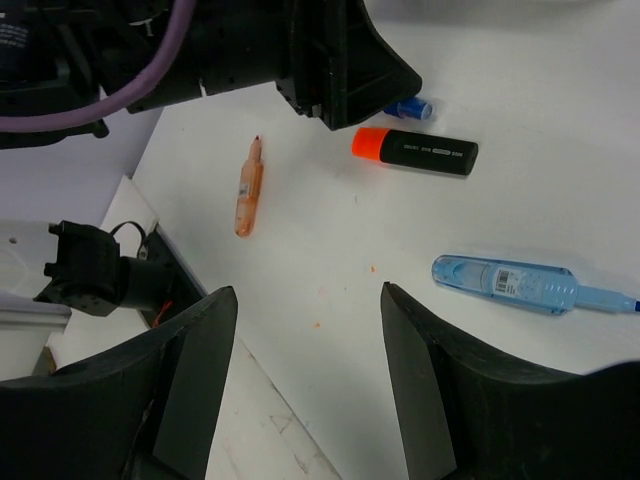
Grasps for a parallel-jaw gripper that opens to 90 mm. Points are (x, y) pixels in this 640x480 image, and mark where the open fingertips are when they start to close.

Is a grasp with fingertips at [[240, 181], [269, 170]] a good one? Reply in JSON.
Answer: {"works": true}

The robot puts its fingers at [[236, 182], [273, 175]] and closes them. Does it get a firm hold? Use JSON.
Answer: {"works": true}

